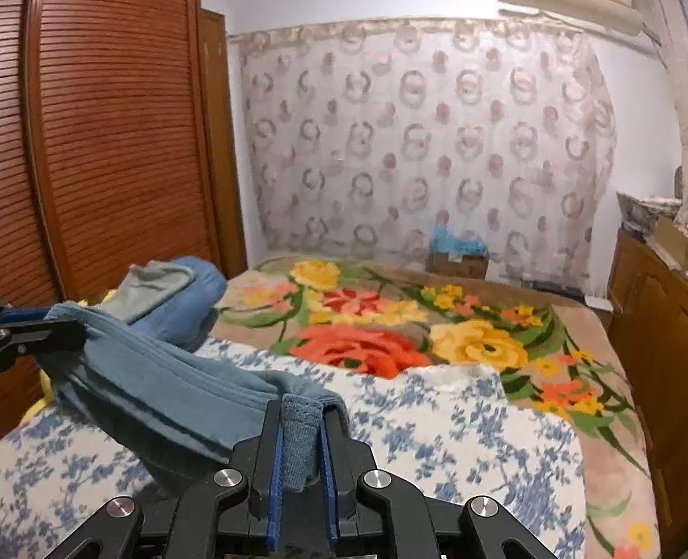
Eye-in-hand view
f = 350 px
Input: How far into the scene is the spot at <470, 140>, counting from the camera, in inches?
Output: About 70.3 in.
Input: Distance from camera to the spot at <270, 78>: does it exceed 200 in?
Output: No.
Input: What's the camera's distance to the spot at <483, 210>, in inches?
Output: It's about 75.0 in away.
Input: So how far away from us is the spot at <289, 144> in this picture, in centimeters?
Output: Around 212.7 cm.
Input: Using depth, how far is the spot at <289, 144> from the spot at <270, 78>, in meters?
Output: It comes to 0.484 m.
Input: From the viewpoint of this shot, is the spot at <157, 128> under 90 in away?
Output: Yes.
